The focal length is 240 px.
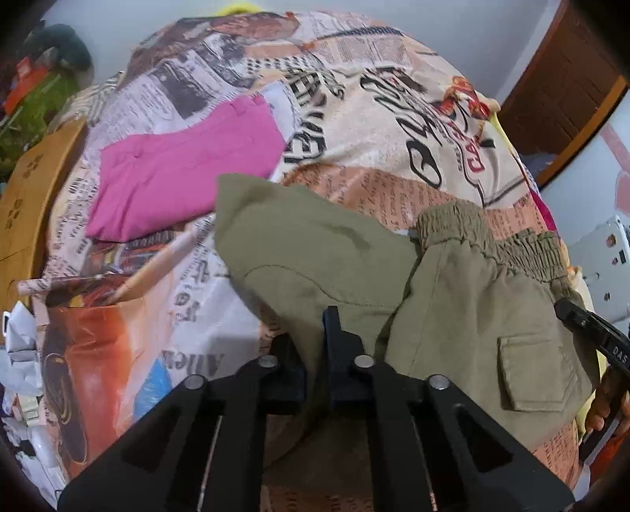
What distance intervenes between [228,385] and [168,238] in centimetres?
20.7

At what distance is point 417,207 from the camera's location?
0.219 metres

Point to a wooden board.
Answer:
[36, 197]

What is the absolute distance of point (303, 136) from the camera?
221 millimetres

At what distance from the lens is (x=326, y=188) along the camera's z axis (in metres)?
0.199

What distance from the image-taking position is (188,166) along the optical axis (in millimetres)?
234

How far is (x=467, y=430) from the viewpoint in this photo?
46 mm

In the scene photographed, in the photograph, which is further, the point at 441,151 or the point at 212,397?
the point at 441,151

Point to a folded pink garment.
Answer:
[181,177]

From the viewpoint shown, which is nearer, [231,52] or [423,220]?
[423,220]

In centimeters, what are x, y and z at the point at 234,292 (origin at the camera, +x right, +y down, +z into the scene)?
(-5.3, 2.5, 15.0)

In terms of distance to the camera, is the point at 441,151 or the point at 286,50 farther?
the point at 286,50

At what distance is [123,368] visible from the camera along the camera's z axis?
0.485ft

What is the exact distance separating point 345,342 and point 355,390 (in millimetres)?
25

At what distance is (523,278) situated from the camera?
0.154 metres

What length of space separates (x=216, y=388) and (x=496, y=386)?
16.2 centimetres

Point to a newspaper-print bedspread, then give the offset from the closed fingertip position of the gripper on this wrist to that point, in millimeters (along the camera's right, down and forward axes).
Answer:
(378,130), offset (64, -159, 87)

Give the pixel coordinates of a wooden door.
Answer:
(559, 91)

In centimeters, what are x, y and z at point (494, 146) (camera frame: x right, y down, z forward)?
(27.4, -16.4, 26.9)

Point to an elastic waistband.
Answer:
[492,232]

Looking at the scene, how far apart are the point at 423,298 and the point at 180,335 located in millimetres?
161

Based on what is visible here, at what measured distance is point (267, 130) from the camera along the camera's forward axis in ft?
0.781
